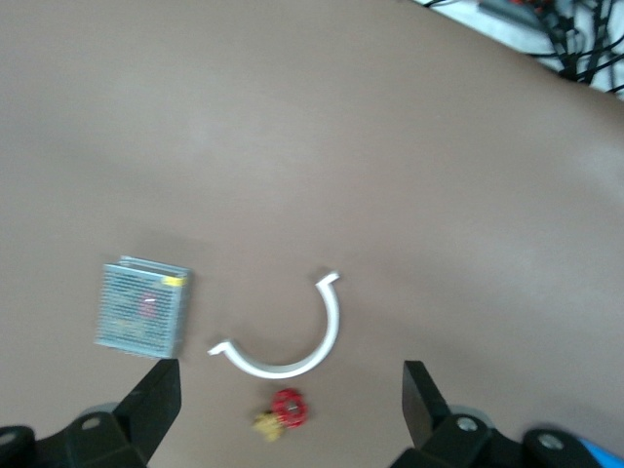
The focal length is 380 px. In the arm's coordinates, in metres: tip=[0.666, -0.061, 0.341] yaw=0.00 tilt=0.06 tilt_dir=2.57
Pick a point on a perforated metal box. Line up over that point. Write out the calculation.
Perforated metal box: pixel (143, 301)
Spot straight below the gripper: (320, 269)
Gap right in the picture ~ -0.229 m
Gap up in the picture ~ -0.034 m
Picture right, in the arm's axes = (cos(yaw), sin(yaw)) = (cos(0.00), sin(0.00)) = (1.000, 0.000)
Picture up, in the arm's axes = (-sin(yaw), cos(yaw)) = (0.000, 1.000)
Move = gap right * picture right + gap up * picture up = -0.229 * (1.000, 0.000) + (-0.034) * (0.000, 1.000) = (-0.229, -0.034) m
Target = tip + move = (0.666, -0.061) + (-0.229, -0.034) = (0.437, -0.095) m
Length of the move = sqrt((-0.229)**2 + (-0.034)**2) = 0.232 m
Lined up before moving (within 0.02 m)? 0.232 >= 0.02, so no
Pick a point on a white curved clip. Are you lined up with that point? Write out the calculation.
White curved clip: pixel (241, 360)
Spot straight below the gripper: (320, 269)
Gap right in the picture ~ -0.108 m
Gap up in the picture ~ -0.118 m
Picture right, in the arm's axes = (cos(yaw), sin(yaw)) = (cos(0.00), sin(0.00)) = (1.000, 0.000)
Picture up, in the arm's axes = (-sin(yaw), cos(yaw)) = (0.000, 1.000)
Move = gap right * picture right + gap up * picture up = -0.108 * (1.000, 0.000) + (-0.118) * (0.000, 1.000) = (-0.108, -0.118) m
Target = tip + move = (0.666, -0.061) + (-0.108, -0.118) = (0.558, -0.179) m
Length of the move = sqrt((-0.108)**2 + (-0.118)**2) = 0.160 m
Lined up (within 0.02 m)? 0.160 >= 0.02, so no
